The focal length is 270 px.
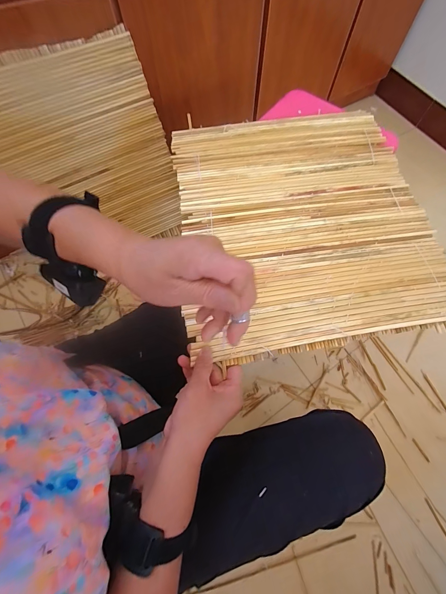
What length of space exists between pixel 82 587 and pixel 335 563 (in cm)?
69.0

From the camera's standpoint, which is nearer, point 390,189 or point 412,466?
point 390,189

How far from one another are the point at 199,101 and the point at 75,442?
873mm

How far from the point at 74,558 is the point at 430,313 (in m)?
0.476

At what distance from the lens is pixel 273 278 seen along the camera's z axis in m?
0.380

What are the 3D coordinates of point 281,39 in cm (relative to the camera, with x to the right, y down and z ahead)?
(20.7, -88.8, 88.6)

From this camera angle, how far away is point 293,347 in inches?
13.81

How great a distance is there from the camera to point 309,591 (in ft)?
2.030

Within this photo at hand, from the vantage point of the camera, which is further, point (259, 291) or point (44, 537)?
point (259, 291)

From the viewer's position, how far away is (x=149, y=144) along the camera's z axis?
72.0 centimetres

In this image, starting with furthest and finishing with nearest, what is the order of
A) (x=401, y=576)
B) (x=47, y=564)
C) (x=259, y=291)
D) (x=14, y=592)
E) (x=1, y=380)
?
1. (x=401, y=576)
2. (x=259, y=291)
3. (x=1, y=380)
4. (x=47, y=564)
5. (x=14, y=592)

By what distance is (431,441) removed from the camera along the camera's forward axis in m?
0.700

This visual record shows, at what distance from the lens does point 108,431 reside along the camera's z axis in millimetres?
311

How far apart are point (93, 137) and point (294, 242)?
0.573m

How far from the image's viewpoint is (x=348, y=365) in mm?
787

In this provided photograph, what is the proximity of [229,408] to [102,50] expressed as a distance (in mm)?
732

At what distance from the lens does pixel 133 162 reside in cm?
73.3

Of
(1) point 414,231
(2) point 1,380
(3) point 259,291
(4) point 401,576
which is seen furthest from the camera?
(4) point 401,576

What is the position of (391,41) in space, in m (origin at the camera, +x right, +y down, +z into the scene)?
(0.700, -1.056, 1.015)

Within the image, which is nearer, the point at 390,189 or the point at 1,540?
the point at 1,540

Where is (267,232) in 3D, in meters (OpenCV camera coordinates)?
(0.073, -0.101, 0.408)

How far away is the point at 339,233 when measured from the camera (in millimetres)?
412

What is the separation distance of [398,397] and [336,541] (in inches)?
15.37
